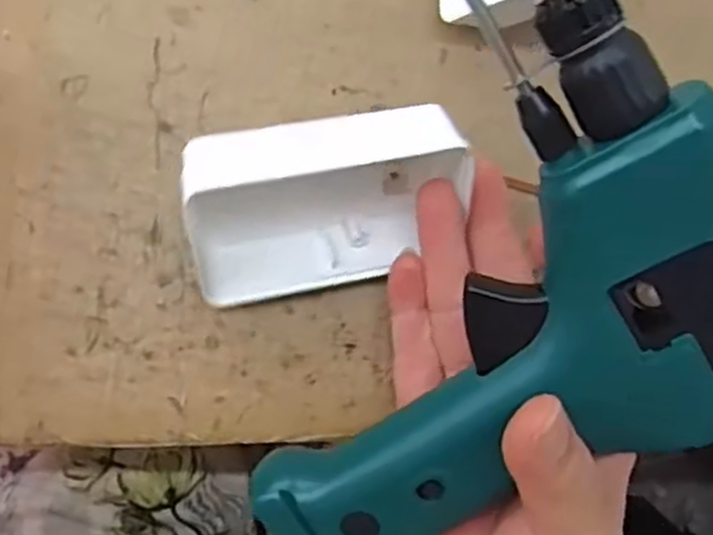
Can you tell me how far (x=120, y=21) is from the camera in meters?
0.289

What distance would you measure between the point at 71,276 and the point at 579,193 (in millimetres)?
178

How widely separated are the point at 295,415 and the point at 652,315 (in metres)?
0.133

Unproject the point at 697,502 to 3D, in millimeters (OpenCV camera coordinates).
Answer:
(471, 324, 1089)

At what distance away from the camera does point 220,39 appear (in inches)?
11.48

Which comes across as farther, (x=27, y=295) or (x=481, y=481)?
(x=27, y=295)

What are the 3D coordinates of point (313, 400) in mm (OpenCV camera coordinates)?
(-15, 48, 286)

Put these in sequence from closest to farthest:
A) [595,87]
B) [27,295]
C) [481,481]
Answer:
1. [595,87]
2. [481,481]
3. [27,295]

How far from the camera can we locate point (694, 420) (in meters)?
0.210

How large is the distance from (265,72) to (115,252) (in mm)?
85

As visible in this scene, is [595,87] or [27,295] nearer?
[595,87]

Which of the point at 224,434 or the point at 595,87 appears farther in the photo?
the point at 224,434

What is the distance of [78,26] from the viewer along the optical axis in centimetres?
28.8

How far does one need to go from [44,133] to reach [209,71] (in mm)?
62

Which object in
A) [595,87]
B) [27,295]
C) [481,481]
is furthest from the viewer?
[27,295]

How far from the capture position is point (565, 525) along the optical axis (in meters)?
0.216

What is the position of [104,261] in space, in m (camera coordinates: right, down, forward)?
(-0.089, -0.002, 0.284)

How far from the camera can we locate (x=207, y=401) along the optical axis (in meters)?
0.284

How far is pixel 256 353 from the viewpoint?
0.287m

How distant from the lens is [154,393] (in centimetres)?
28.2

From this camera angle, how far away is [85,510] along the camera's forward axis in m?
0.427

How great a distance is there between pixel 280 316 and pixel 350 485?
0.242 ft

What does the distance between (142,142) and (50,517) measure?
0.797 feet
